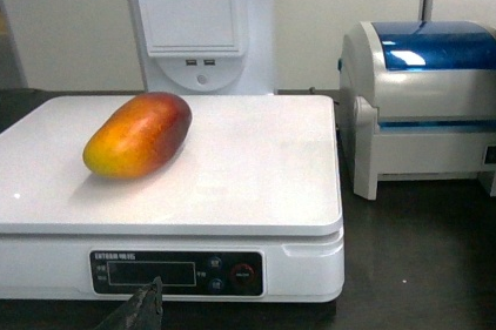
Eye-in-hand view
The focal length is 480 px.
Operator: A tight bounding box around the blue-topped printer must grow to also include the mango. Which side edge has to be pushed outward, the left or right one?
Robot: left
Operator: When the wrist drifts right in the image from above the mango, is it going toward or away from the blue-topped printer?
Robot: toward
